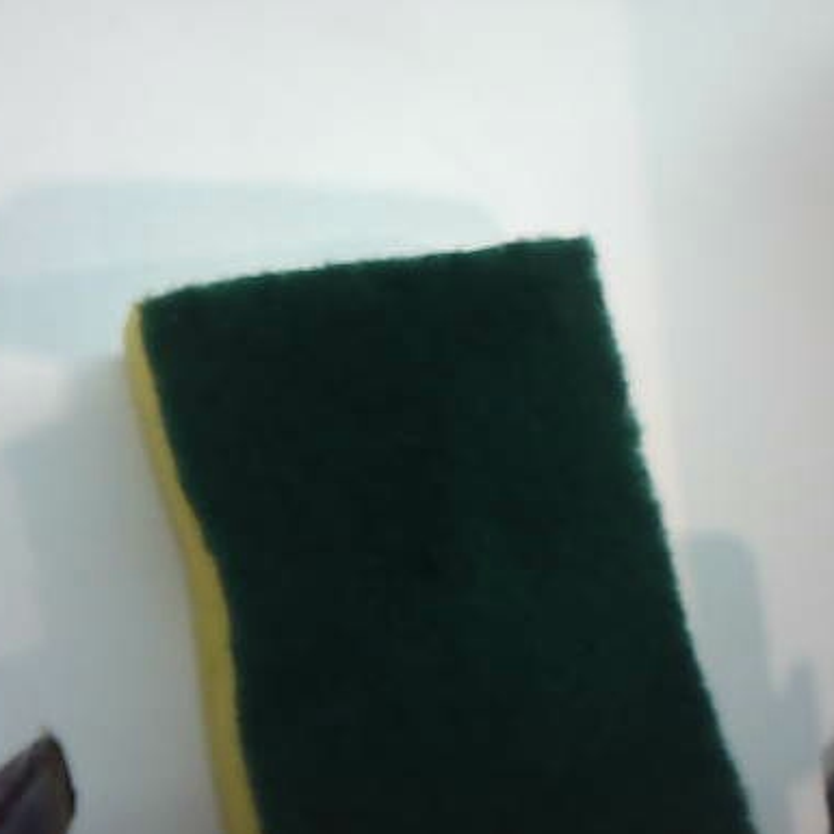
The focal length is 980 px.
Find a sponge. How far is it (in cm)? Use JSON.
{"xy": [460, 705], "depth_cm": 13.3}
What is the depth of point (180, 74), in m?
0.161
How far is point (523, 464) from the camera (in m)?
0.144
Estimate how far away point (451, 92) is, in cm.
18.3
